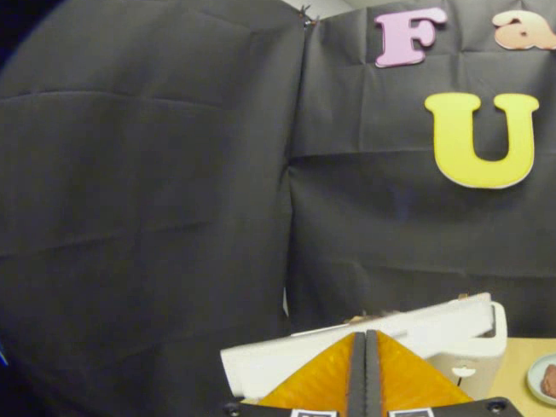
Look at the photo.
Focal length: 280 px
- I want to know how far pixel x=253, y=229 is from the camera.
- around 96.5 centimeters
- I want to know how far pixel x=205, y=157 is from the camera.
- around 83.5 centimeters
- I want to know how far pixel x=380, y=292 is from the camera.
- around 79.5 centimeters
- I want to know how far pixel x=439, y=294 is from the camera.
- around 66.3 centimeters
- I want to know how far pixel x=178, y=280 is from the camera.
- around 77.4 centimeters
